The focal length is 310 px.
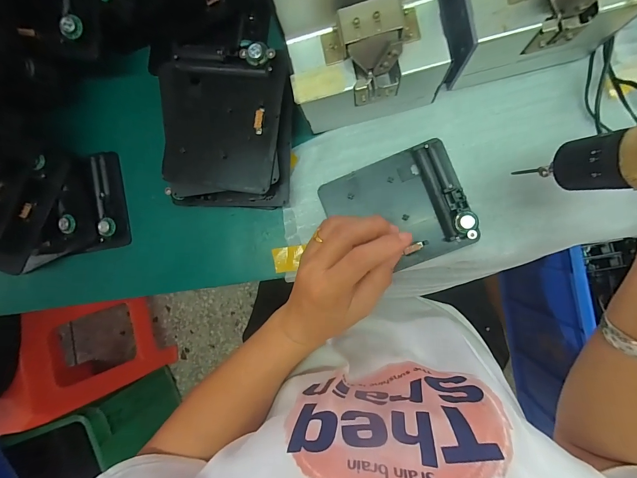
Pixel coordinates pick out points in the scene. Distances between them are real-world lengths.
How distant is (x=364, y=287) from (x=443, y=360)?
95 millimetres

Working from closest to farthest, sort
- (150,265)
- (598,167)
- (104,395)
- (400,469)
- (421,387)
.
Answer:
(400,469), (598,167), (421,387), (150,265), (104,395)

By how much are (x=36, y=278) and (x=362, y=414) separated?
16.52 inches

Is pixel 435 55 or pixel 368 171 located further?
pixel 368 171

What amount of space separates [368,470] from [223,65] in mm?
323

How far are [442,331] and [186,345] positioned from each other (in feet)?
3.476

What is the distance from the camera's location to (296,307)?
0.276 m

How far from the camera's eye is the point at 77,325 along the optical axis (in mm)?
1170

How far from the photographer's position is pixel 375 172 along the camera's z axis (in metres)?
0.319

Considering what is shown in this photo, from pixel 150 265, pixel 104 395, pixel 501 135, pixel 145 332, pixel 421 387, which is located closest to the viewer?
pixel 421 387

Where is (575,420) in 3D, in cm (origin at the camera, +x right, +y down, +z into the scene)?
(22.0, 15.6, 26.6)

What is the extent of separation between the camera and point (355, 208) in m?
0.322

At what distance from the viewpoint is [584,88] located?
0.958 ft

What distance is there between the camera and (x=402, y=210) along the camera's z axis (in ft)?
1.040

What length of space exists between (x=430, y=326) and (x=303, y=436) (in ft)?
0.643

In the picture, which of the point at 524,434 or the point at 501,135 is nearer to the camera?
the point at 524,434

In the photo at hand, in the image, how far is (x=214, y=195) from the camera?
313 mm

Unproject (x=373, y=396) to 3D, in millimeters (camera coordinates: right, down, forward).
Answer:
(41, 116, 230)

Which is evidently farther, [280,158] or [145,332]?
[145,332]

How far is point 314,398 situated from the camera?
0.223 metres

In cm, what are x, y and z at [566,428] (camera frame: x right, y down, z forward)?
(21.9, 16.7, 27.4)

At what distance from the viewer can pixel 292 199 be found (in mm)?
332

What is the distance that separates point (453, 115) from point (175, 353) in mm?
1185
